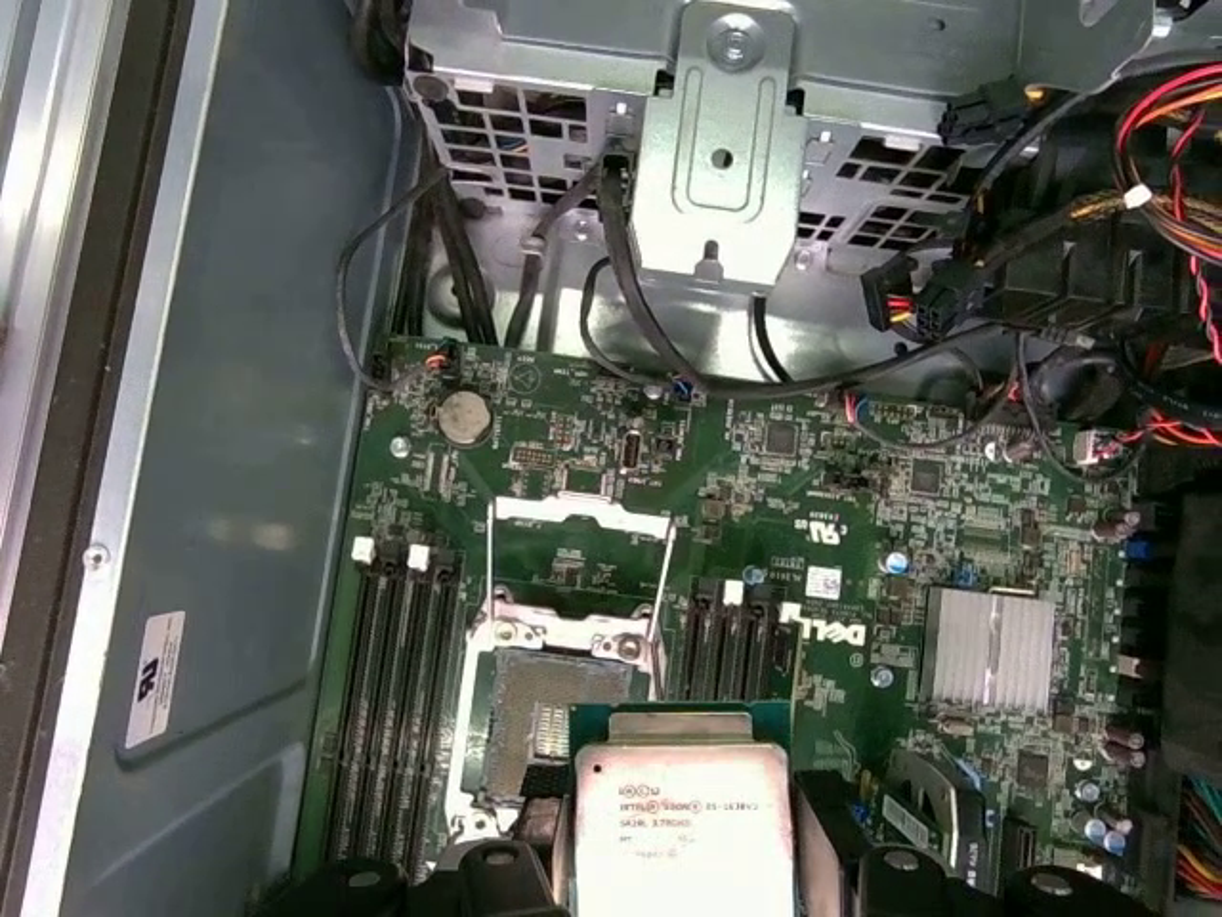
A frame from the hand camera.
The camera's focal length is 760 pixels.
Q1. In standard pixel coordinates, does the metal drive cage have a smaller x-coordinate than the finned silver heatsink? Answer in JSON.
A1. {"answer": "yes"}

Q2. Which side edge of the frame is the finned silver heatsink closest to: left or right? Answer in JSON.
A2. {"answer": "right"}

